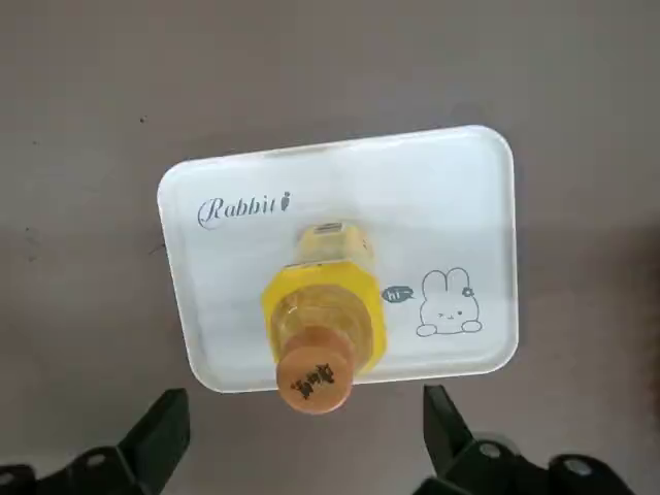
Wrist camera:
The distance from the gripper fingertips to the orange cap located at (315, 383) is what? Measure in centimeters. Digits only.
0.9
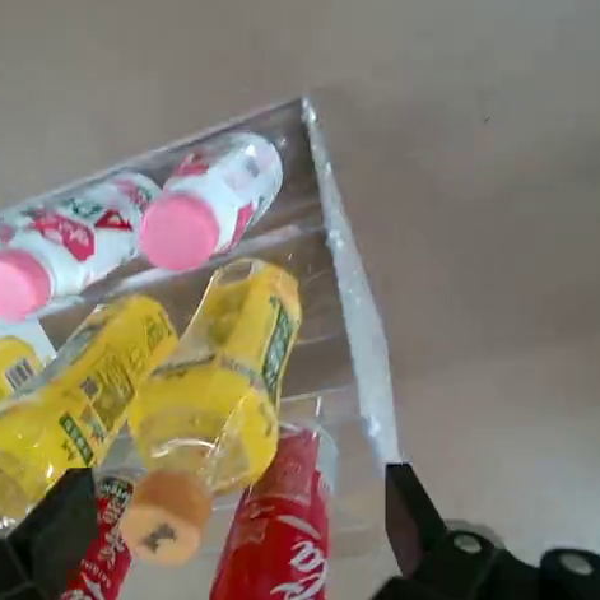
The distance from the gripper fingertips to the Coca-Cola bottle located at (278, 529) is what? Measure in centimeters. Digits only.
8.8
